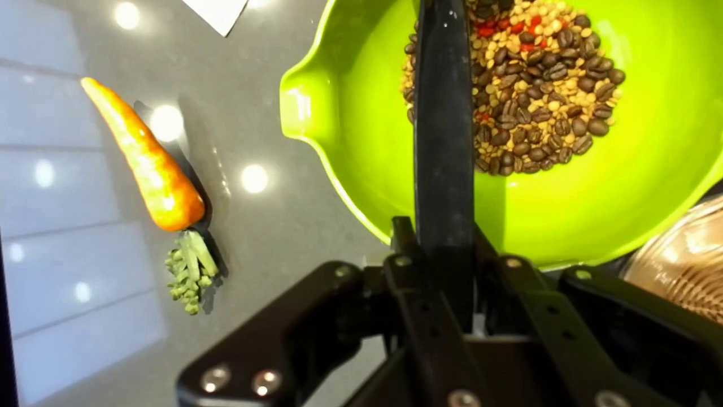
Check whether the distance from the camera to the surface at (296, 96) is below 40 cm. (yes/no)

Yes.

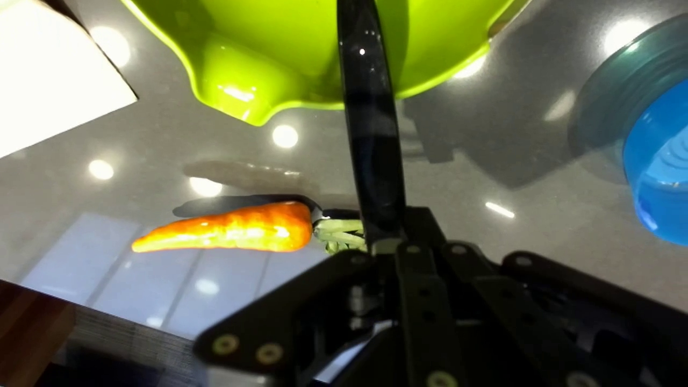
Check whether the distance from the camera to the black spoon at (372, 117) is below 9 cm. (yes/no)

No.

